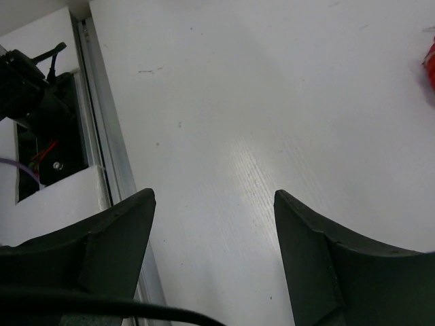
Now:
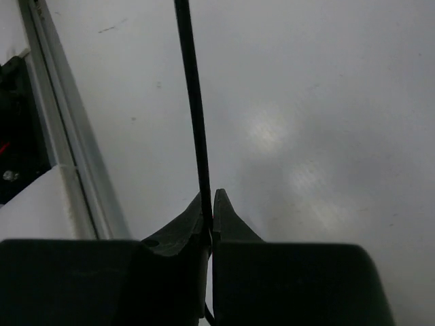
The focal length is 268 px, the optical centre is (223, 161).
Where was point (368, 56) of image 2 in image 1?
[313, 142]
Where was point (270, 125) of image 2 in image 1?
[248, 171]
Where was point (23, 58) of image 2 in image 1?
[72, 75]
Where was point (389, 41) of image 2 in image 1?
[326, 136]
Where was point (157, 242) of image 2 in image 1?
on the gripper
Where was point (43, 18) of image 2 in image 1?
[90, 45]
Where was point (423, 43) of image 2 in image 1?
[343, 142]
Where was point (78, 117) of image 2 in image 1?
[112, 132]
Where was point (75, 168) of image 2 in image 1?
[104, 168]
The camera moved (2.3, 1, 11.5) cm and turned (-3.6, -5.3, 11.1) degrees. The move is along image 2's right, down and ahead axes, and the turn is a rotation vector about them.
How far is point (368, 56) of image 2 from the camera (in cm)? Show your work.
Same point in image 1: (313, 142)
Lens distortion: small
Without the rotation = (313, 142) rotated by (3.6, 5.3, -11.1) degrees = (335, 104)
Shift in y = 104 - 56 = 48 px
Pixels from centre = 104 - 161 = -57 px
Depth = (focal length * move down - pixels from centre * move ahead) / shift = (268 * 1 - (-57) * 11.5) / 48 = (268 - (-655.5)) / 48 = 923.5 / 48 = 19.2 cm
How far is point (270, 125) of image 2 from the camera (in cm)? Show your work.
Same point in image 1: (248, 171)
Lens distortion: small
Without the rotation = (248, 171) rotated by (3.6, 5.3, -11.1) degrees = (273, 147)
Shift in y = 147 - 125 = 22 px
Pixels from centre = 147 - 161 = -14 px
Depth = (focal length * move down - pixels from centre * move ahead) / shift = (268 * 1 - (-14) * 11.5) / 22 = (268 - (-161)) / 22 = 429 / 22 = 19.5 cm
